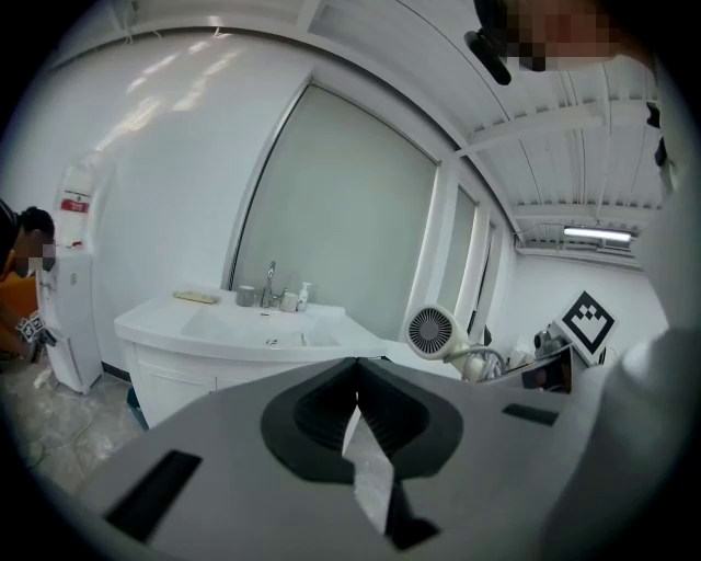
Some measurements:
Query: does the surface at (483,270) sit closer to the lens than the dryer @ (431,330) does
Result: no
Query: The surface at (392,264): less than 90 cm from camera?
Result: no
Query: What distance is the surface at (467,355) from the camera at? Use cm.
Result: 17.1 cm
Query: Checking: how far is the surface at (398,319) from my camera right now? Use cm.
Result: 159.7 cm
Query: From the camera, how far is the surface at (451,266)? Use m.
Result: 1.960 m
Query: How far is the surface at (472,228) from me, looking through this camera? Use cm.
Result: 214.2 cm
